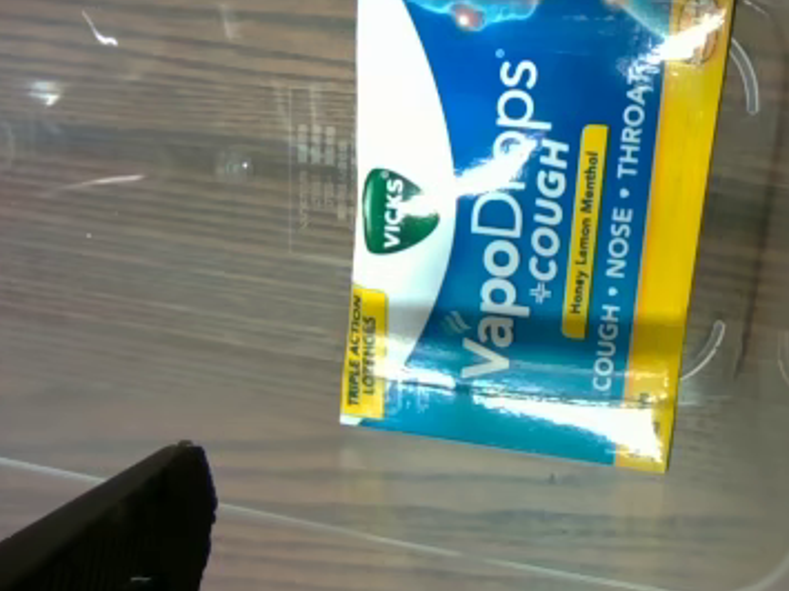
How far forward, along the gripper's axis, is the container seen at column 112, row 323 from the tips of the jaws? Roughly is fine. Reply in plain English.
Roughly 5 inches.
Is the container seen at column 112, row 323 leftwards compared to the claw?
yes
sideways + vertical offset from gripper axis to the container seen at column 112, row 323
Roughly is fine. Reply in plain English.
Move 5 inches to the left and 2 inches down.
